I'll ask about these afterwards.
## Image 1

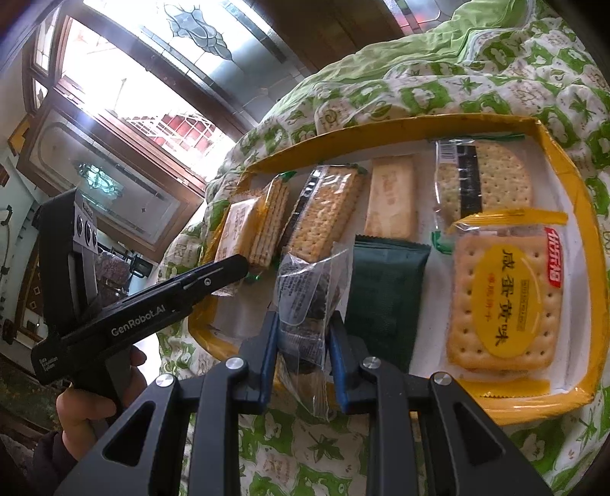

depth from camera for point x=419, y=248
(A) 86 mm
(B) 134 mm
B
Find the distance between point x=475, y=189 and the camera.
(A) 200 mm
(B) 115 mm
B
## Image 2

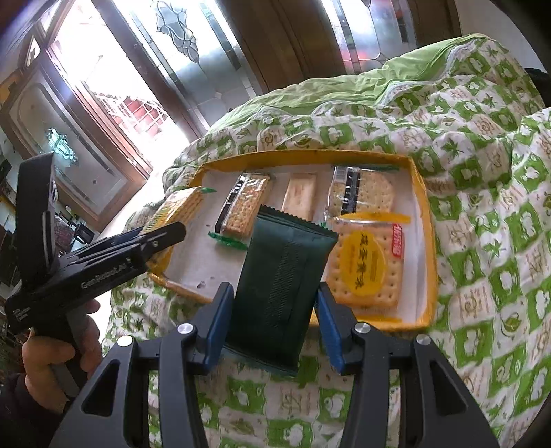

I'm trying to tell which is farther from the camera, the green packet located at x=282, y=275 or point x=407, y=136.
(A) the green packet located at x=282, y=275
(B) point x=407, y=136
B
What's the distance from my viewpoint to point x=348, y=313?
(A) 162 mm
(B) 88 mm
B
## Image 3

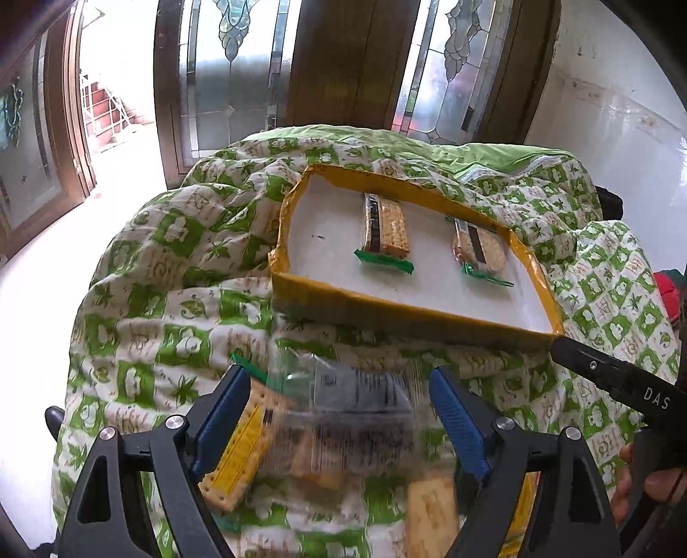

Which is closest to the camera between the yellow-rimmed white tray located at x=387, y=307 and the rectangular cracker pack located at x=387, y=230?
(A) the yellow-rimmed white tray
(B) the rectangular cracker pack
A
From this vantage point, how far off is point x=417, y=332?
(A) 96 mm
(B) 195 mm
B
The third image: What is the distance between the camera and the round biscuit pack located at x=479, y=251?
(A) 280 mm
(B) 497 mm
A
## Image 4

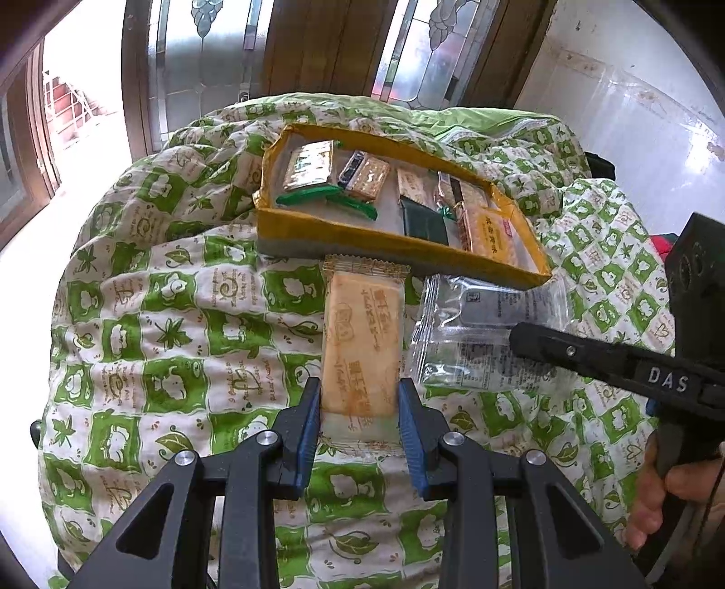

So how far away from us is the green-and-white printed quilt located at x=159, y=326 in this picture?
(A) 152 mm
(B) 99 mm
A
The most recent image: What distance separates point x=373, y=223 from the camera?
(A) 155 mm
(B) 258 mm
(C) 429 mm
B
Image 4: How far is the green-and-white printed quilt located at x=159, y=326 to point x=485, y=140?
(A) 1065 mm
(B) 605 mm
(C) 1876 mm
B
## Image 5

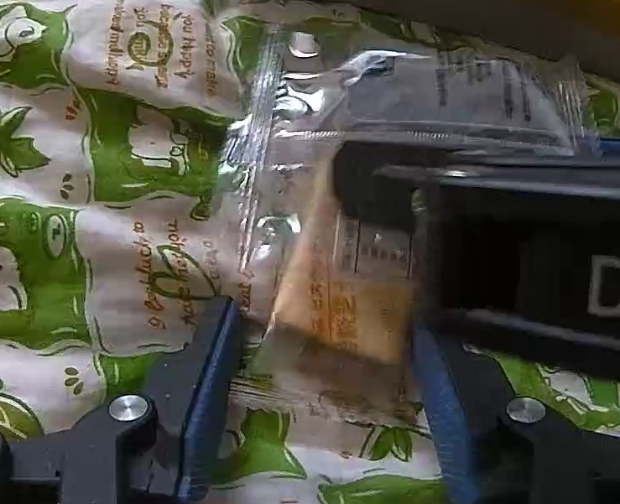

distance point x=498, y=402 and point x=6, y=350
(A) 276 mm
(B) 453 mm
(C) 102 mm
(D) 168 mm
C
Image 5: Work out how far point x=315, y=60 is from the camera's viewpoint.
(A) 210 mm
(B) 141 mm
B
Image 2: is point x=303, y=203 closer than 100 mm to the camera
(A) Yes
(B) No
B
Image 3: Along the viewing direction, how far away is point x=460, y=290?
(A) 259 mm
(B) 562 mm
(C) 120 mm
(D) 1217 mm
A
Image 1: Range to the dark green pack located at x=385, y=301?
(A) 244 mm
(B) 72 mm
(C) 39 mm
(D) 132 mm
D
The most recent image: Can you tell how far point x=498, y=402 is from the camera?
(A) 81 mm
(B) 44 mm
A
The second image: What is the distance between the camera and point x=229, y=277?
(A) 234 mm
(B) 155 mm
A
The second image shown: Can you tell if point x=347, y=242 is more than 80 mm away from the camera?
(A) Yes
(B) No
A
